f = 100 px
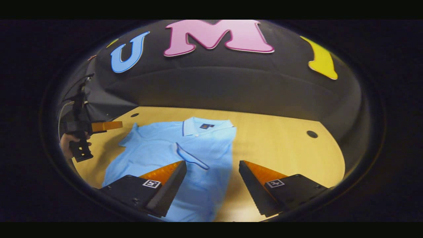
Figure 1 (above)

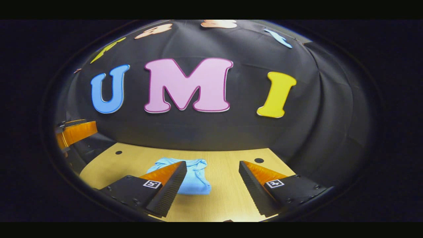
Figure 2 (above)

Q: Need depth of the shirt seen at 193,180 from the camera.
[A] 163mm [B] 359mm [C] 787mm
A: B
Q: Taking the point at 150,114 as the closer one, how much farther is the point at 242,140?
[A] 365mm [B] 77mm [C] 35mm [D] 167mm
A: D
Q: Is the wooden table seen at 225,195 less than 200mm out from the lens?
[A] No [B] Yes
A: A
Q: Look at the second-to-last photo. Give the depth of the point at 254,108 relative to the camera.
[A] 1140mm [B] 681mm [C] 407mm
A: C
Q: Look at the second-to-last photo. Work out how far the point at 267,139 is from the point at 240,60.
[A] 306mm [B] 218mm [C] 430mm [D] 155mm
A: A
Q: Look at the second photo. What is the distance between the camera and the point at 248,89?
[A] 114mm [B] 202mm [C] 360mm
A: C
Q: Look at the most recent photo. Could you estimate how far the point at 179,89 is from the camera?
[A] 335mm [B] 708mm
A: A
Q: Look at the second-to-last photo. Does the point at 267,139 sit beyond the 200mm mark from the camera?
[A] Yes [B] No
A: A
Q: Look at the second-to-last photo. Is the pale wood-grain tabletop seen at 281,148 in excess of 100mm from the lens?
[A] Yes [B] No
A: A
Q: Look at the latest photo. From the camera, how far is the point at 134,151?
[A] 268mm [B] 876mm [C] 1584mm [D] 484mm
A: D
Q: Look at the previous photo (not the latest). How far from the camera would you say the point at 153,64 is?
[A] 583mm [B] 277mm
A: B
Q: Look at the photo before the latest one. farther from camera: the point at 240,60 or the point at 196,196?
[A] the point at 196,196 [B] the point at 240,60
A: B
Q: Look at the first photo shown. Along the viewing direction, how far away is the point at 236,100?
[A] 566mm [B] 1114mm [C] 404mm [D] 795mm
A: C
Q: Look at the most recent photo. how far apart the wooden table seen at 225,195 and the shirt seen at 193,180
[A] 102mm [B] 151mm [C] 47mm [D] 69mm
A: B
